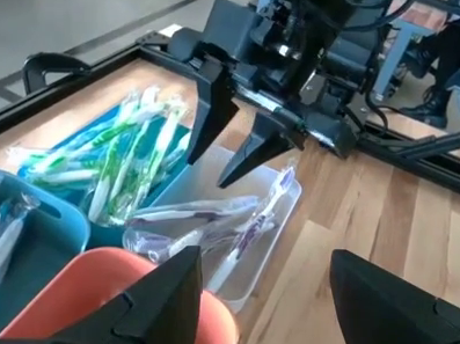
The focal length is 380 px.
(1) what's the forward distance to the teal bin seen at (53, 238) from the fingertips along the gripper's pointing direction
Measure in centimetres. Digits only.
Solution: 24.1
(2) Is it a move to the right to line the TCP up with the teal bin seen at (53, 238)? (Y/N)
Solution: N
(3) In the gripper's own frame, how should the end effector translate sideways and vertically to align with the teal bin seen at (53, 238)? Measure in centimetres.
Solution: 18.9 left, 10.2 down
